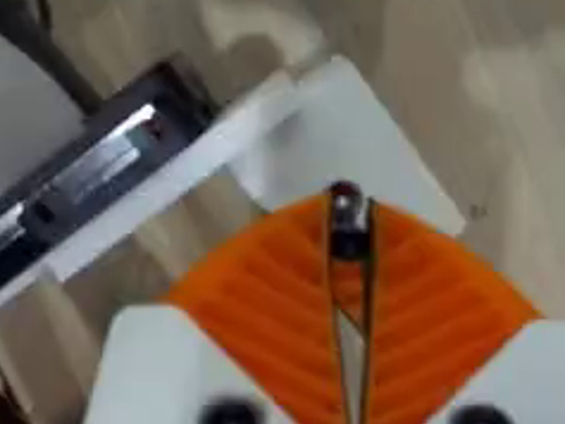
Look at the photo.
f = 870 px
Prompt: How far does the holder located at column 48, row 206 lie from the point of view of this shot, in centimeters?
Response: 20.0

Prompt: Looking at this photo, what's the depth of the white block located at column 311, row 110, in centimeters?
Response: 21.3

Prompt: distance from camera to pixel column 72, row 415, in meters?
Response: 0.435

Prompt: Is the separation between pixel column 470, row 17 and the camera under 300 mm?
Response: No

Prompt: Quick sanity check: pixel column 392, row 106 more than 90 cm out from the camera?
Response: No

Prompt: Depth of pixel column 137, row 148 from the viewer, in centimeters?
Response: 19.9

